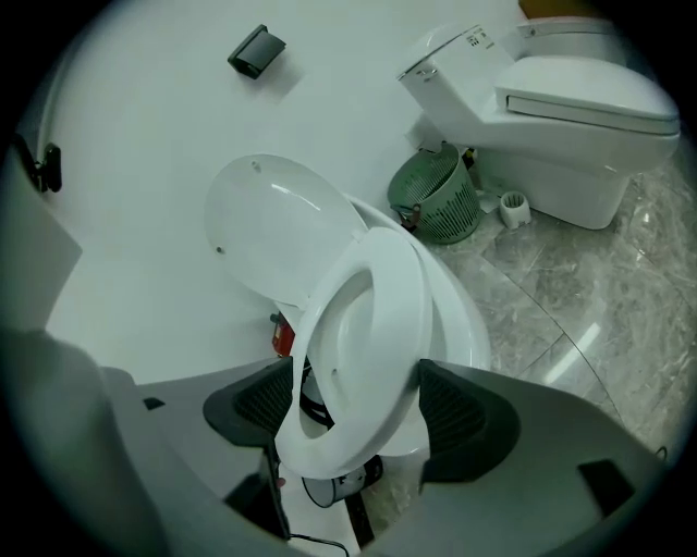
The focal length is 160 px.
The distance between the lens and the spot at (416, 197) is 31 in.
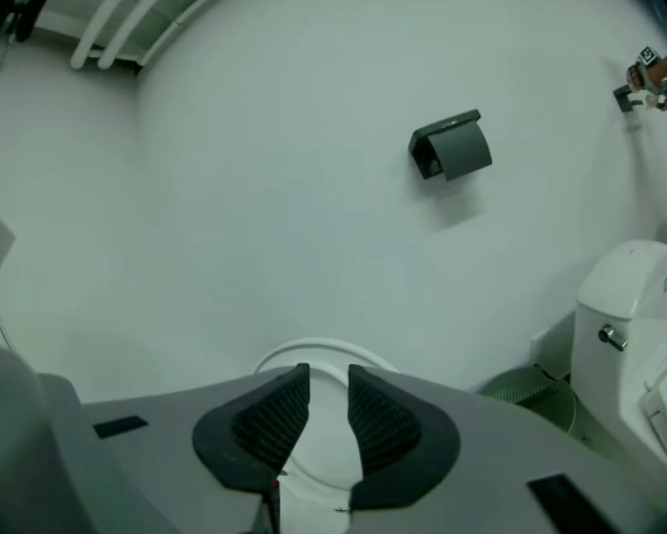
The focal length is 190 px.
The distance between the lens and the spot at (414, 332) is 22 in.
